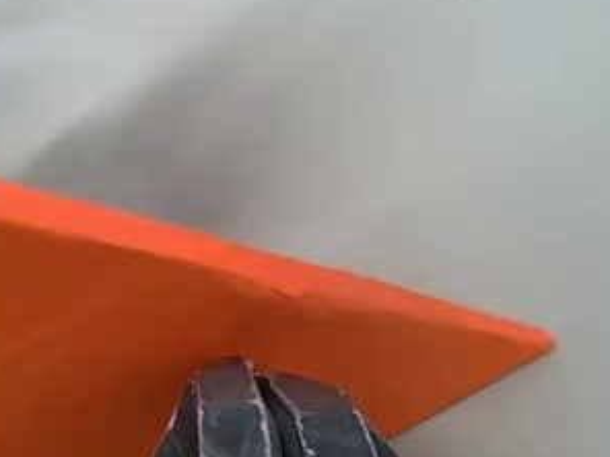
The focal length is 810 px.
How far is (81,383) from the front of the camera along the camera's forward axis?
9.5cm

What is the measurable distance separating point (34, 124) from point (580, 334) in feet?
0.449

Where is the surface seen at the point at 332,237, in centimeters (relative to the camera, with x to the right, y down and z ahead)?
(0.5, 0.2, 15.1)

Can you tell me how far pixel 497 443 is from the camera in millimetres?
115

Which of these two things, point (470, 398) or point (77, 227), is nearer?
point (77, 227)

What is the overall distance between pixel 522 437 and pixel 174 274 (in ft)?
0.184

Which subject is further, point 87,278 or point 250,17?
point 250,17

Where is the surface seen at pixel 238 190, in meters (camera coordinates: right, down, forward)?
(-0.014, -0.008, 0.167)

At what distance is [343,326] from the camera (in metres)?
0.103

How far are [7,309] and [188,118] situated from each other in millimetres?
103

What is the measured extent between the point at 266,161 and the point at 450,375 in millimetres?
71

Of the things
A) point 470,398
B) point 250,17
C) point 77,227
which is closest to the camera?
point 77,227

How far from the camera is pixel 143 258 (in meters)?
0.091

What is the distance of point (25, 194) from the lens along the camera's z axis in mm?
92

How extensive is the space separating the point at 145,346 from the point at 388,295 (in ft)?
0.109

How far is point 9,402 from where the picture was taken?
93 millimetres

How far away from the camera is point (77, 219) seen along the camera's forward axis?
91mm

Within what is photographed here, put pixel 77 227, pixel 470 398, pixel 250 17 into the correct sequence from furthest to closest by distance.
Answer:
1. pixel 250 17
2. pixel 470 398
3. pixel 77 227

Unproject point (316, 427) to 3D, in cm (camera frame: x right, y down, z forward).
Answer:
(0.1, 1.9, 7.7)

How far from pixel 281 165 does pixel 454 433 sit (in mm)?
72

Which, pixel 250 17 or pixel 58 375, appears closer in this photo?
pixel 58 375

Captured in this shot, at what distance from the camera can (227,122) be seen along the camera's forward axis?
0.182 m

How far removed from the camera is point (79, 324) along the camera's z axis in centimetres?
9.2
